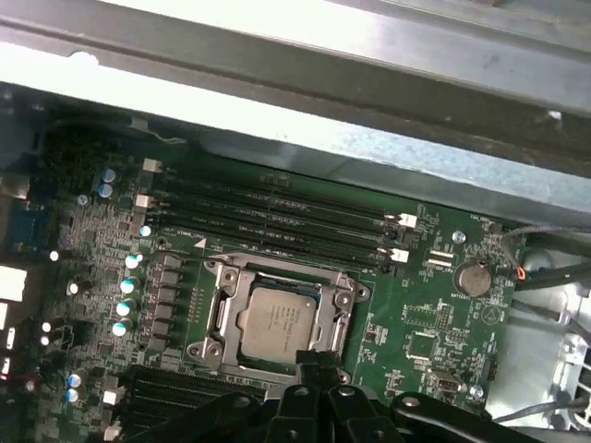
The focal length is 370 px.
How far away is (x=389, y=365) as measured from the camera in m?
0.235

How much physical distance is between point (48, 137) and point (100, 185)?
42 millimetres

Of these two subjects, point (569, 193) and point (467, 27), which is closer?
point (569, 193)

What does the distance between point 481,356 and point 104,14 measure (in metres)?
0.263

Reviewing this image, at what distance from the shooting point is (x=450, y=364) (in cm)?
23.6

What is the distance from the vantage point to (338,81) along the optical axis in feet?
0.241

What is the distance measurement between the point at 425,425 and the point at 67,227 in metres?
0.219

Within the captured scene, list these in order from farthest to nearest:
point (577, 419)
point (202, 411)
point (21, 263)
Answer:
point (577, 419), point (21, 263), point (202, 411)

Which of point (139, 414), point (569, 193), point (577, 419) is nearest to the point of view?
point (569, 193)

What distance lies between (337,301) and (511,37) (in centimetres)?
21.6

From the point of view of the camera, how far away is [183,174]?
0.221m

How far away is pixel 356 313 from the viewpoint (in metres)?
0.232

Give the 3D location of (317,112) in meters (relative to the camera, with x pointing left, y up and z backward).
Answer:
(-0.004, 0.023, -0.074)

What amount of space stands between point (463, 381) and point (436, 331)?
0.124 feet

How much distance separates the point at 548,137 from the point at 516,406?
25.5cm

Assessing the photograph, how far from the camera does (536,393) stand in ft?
0.841

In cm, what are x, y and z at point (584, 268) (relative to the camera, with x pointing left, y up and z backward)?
(-19.4, -2.8, -24.3)

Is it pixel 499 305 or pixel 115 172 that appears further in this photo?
pixel 499 305

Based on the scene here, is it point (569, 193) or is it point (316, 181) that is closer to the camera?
point (569, 193)

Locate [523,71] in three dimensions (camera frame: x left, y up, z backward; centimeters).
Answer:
(-15.8, 10.7, -25.0)

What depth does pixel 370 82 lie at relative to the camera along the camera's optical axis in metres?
0.074

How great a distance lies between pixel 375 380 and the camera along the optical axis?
235 millimetres

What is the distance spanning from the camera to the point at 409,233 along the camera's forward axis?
0.699 feet
